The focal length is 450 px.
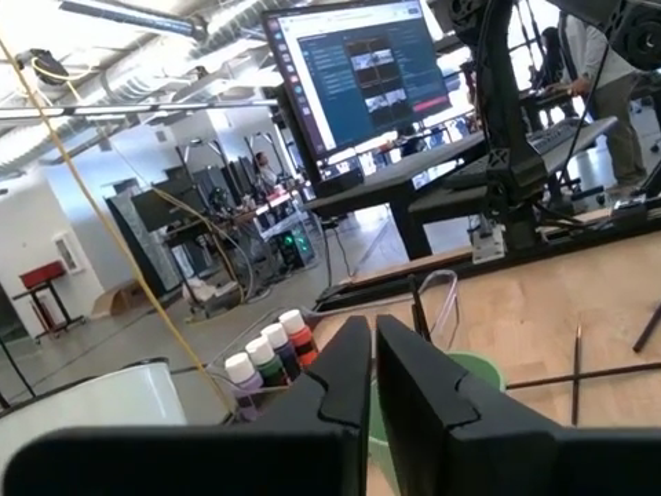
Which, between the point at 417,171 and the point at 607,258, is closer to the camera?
the point at 607,258

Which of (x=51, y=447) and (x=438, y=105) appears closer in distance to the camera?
(x=51, y=447)

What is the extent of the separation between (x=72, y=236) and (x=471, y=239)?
5.71 meters

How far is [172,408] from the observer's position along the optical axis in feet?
0.87

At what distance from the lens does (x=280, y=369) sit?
1.626 feet

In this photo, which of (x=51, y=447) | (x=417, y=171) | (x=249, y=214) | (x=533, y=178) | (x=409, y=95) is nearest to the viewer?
(x=51, y=447)

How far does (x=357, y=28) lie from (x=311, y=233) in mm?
3825

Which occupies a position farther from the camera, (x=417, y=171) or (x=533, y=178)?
(x=417, y=171)

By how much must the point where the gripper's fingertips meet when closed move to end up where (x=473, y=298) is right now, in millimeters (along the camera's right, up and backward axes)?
(198, -53, -537)

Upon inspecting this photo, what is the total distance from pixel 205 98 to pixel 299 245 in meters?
2.18

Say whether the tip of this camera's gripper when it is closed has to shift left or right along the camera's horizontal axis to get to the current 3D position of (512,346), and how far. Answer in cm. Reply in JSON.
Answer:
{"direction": "right", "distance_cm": 19.2}

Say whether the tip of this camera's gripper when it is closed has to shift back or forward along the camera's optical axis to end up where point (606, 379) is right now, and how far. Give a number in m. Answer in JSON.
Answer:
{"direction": "forward", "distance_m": 0.274}

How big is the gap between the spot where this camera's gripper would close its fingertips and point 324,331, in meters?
0.64

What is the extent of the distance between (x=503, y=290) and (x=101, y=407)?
545 millimetres

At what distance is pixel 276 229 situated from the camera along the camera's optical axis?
499.7 cm

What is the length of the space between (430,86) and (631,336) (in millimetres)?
1311

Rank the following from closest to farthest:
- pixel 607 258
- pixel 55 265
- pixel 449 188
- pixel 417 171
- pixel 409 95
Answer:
pixel 607 258 < pixel 449 188 < pixel 417 171 < pixel 409 95 < pixel 55 265

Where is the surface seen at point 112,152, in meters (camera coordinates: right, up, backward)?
(-2.597, 1.139, -5.262)

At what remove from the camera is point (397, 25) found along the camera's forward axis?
147.2cm

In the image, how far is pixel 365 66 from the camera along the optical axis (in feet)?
4.54

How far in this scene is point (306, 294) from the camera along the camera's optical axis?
13.032 ft

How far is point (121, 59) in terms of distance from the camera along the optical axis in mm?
4799

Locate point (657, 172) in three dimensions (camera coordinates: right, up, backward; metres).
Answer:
(0.457, 0.105, -0.622)

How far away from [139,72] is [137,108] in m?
0.50

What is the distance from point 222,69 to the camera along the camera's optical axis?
17.472 feet

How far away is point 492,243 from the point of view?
76.4cm

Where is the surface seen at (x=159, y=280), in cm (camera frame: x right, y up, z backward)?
(-196.8, -37.1, -508.5)
